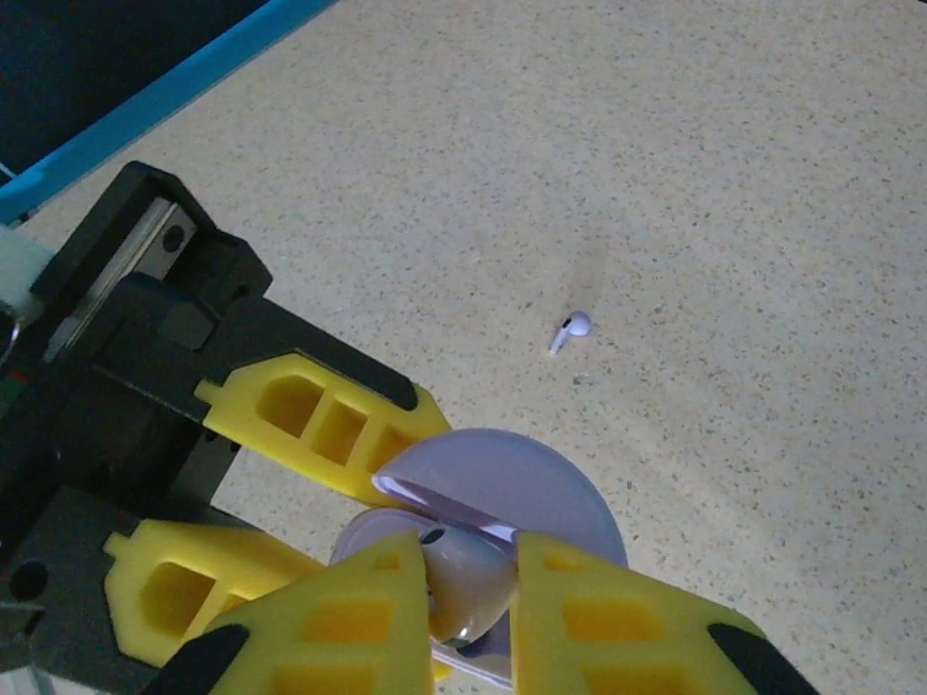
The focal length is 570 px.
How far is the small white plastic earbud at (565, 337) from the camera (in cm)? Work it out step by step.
True size ~ 3.4 cm
Opposite edges: (551, 352), (588, 316)
Apparent size = sqrt((588 - 551)**2 + (352 - 316)**2) = 52 px
Distance = focal length * true size / apparent size = 570 * 3.4 / 52 = 37.3 cm
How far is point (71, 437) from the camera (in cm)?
10.2
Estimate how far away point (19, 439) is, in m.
0.10
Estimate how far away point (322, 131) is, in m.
0.50
